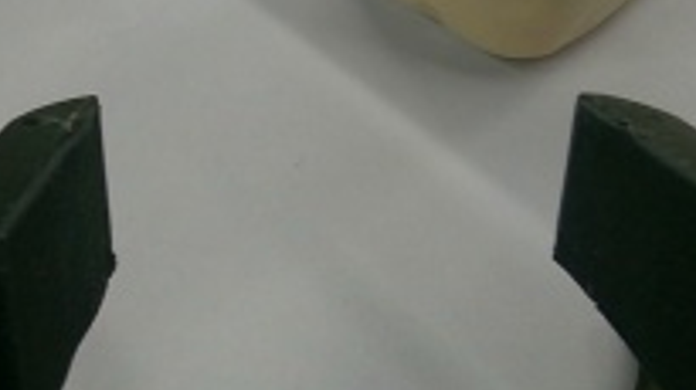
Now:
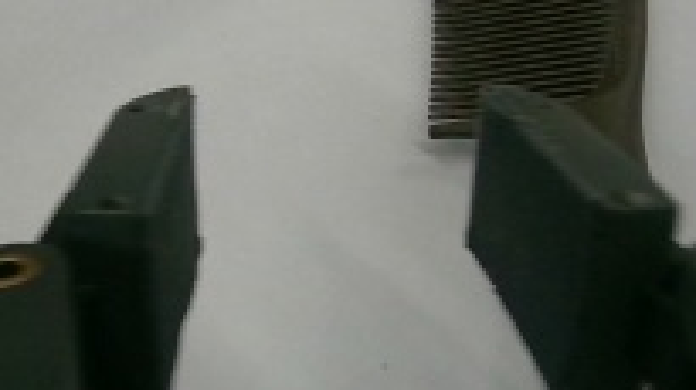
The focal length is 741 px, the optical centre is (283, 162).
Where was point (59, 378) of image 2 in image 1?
on the gripper
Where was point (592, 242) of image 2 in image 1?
on the gripper
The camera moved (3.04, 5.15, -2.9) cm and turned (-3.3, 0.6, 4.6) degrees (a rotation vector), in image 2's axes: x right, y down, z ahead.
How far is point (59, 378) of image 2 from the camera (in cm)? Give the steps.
In image 1: it moves with the camera, so can't triangulate
Depth: about 6.0 cm
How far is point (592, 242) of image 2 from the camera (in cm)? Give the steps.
In image 1: it moves with the camera, so can't triangulate
Depth: about 7.6 cm
